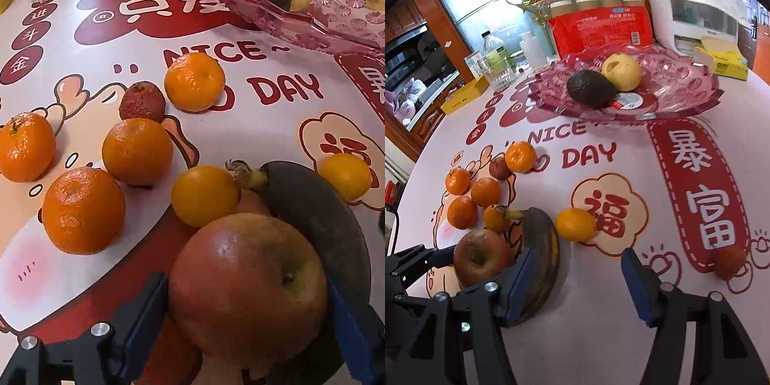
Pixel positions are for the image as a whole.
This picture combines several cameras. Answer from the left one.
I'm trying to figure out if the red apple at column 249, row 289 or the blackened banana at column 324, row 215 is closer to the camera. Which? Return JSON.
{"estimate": "red apple"}
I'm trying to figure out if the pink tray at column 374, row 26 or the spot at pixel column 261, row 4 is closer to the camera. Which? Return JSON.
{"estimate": "spot at pixel column 261, row 4"}
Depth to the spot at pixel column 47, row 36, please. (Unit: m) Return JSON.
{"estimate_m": 0.237}
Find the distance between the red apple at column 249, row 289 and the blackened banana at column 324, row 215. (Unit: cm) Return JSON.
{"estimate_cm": 7.2}
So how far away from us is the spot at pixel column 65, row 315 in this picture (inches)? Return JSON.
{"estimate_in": 4.9}
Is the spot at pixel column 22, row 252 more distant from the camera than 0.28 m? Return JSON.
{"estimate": false}
